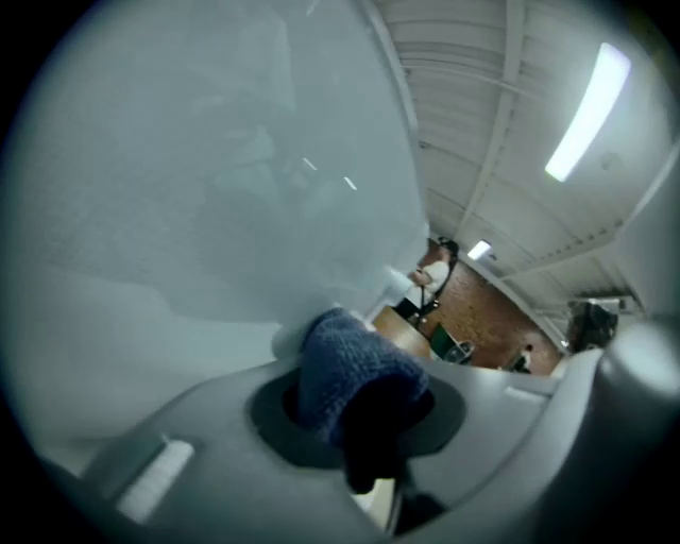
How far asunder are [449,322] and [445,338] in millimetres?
646

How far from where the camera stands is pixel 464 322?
3398 millimetres

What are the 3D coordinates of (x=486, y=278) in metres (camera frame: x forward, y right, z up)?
(3.352, 3.655, -0.226)

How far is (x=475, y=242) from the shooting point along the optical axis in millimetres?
3118

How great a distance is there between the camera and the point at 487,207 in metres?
2.029

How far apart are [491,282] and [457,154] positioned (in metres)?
3.332

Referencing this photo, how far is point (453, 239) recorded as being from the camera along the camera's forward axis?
3849 millimetres

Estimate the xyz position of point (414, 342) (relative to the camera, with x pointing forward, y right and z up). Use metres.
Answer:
(0.707, 0.341, -0.355)

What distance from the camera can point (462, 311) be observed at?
348.6cm

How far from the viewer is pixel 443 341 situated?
10.263 ft

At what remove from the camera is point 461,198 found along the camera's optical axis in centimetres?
240.8

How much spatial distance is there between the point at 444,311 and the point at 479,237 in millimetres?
2024

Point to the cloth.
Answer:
[345,366]

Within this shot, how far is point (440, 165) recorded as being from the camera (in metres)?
2.108

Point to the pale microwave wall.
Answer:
(211, 191)
